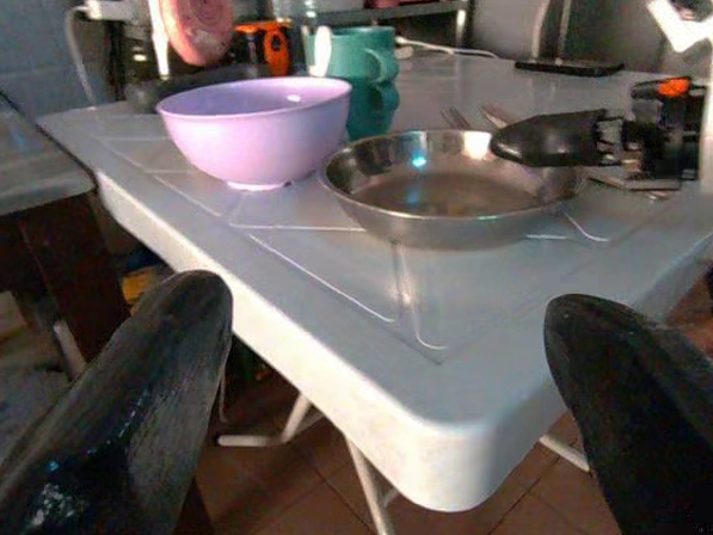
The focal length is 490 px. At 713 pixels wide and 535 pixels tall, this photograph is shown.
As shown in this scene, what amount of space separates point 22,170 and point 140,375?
19.16 inches

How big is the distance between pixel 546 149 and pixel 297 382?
0.188m

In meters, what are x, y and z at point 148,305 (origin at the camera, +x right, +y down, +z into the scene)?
(-0.033, 0.006, 0.078)

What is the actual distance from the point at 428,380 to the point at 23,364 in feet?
3.067

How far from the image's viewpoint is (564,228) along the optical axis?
0.280 metres

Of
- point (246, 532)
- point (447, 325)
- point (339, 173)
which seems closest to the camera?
point (447, 325)

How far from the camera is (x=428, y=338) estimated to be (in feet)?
0.661

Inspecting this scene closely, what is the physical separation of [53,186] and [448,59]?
0.669m

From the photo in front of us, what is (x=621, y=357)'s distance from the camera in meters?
0.075

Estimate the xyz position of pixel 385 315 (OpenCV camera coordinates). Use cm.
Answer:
(1.3, 2.2, 21.8)

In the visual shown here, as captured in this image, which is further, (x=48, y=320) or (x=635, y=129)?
(x=48, y=320)

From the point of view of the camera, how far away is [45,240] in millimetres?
438

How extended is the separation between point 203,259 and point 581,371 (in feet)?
0.799

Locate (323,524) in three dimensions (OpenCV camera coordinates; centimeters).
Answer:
(-6.0, 46.1, 85.9)

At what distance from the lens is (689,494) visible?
6.1cm

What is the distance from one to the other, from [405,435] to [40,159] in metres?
0.473

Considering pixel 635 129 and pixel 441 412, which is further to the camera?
pixel 635 129

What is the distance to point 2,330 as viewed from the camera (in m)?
0.898

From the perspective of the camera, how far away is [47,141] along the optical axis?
0.528 metres

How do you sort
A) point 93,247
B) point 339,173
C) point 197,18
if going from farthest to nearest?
point 197,18, point 93,247, point 339,173

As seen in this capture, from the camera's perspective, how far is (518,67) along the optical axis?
78.4 cm

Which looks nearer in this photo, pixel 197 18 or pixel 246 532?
pixel 197 18

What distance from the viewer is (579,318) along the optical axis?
90 millimetres
